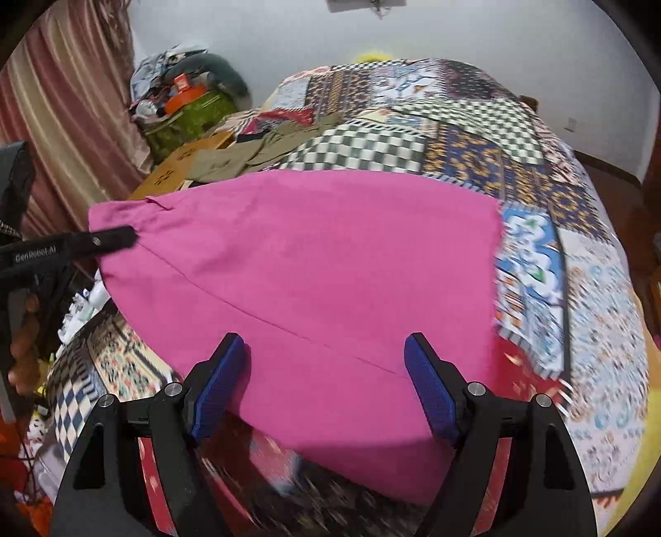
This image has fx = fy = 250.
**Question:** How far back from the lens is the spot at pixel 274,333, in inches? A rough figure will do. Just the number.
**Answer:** 5

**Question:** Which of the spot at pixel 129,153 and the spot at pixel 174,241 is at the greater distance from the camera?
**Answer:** spot at pixel 129,153

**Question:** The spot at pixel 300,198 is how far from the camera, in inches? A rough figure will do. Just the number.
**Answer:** 7

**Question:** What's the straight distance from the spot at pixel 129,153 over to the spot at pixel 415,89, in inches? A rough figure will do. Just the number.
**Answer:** 73

